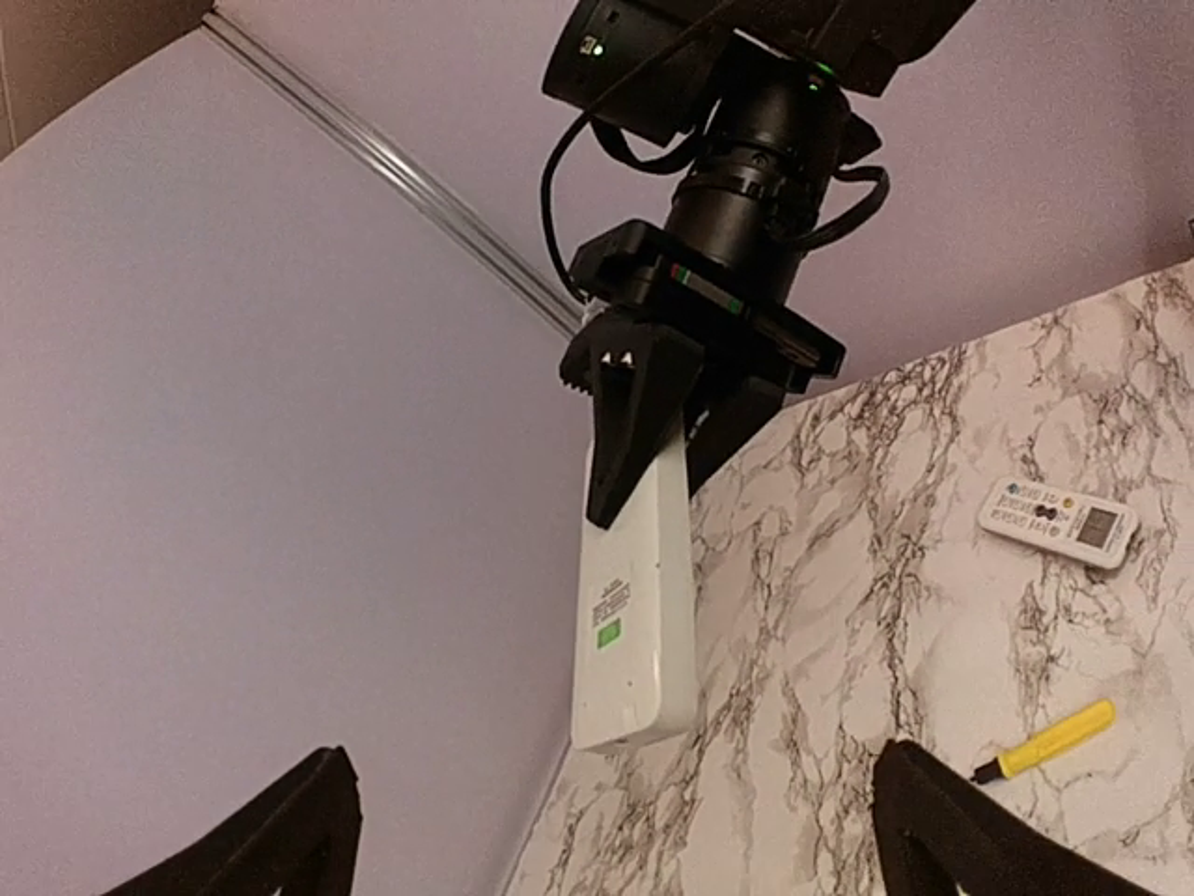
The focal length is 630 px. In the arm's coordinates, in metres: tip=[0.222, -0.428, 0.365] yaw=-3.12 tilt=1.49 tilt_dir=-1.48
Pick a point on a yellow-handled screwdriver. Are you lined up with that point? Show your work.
Yellow-handled screwdriver: at (1071, 732)
Spot straight below the gripper: below the picture
Gap right in the picture ≈ 0.061 m
Gap up in the picture ≈ 0.112 m
Picture right, in the arm's axes = (cos(yaw), sin(yaw)) = (cos(-3.12), sin(-3.12)) = (-1.000, -0.022)
Picture up, in the arm's axes = (-sin(yaw), cos(yaw)) = (0.022, -1.000)
Move = gap right × picture right + gap up × picture up = 0.061 × (-1.000, -0.022) + 0.112 × (0.022, -1.000) = (-0.059, -0.113) m
New position = tip + move = (0.222, -0.428) + (-0.059, -0.113) = (0.163, -0.541) m
Distance to move = √((-0.059)² + (-0.113)²) = 0.127 m
Lined up (within 0.02 m)? 0.127 ≥ 0.02, so no
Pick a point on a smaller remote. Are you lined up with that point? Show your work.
Smaller remote: at (1058, 521)
Spot straight below the gripper: below the picture
Gap right in the picture ≈ 0.135 m
Gap up in the picture ≈ 0.247 m
Picture right, in the arm's axes = (cos(yaw), sin(yaw)) = (cos(-3.12), sin(-3.12)) = (-1.000, -0.022)
Picture up, in the arm's axes = (-sin(yaw), cos(yaw)) = (0.022, -1.000)
Move = gap right × picture right + gap up × picture up = 0.135 × (-1.000, -0.022) + 0.247 × (0.022, -1.000) = (-0.130, -0.250) m
New position = tip + move = (0.222, -0.428) + (-0.130, -0.250) = (0.092, -0.678) m
Distance to move = √((-0.130)² + (-0.250)²) = 0.282 m
Lined up (within 0.02 m)? 0.282 ≥ 0.02, so no
